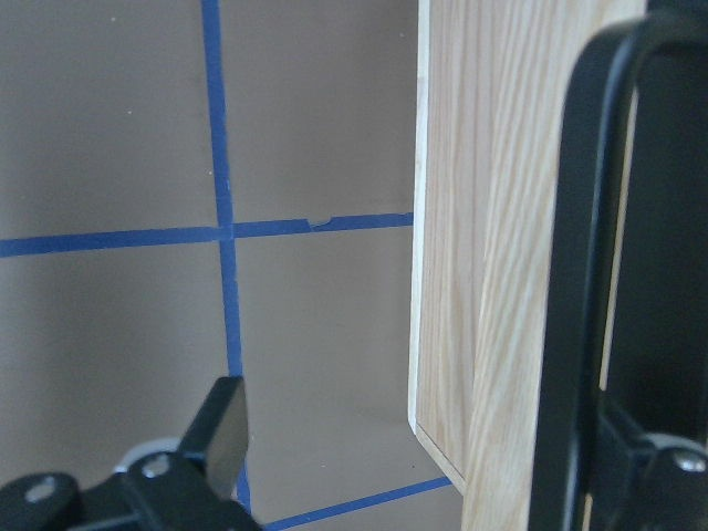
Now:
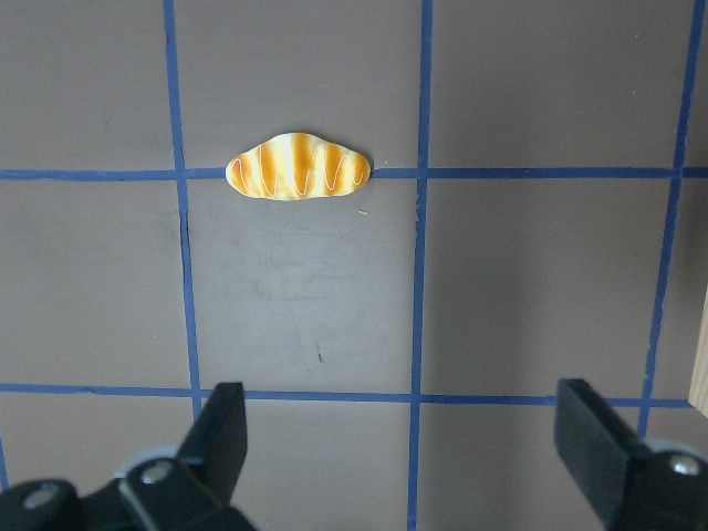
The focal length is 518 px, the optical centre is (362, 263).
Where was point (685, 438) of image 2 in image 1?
out of view
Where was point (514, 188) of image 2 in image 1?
out of view
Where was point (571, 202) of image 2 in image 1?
[62, 292]
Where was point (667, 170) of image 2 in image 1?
[210, 230]
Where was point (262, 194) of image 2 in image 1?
out of view
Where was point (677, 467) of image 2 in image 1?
on the gripper
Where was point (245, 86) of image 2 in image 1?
out of view
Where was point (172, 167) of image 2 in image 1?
out of view
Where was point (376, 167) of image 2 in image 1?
out of view
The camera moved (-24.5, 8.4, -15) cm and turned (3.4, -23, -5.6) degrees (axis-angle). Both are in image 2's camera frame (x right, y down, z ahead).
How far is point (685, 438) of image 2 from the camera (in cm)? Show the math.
Match in image 1: out of view, so can't triangulate
Depth by eye: about 54.2 cm
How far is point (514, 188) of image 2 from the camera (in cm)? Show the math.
Match in image 1: out of view, so can't triangulate
Depth by eye: about 49.5 cm
